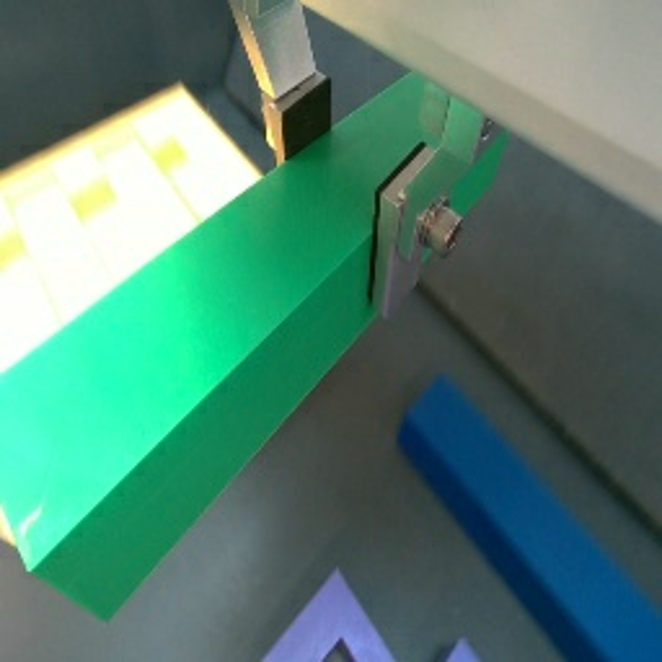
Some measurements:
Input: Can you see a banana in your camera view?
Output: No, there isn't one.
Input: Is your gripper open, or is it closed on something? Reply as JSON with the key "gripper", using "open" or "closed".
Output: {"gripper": "closed"}
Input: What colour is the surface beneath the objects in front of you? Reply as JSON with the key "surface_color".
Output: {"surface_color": "dark gray"}
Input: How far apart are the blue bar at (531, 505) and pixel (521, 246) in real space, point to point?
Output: 14.7 centimeters
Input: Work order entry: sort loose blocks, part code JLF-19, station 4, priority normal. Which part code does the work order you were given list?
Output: The work order lists part code JLF-19.
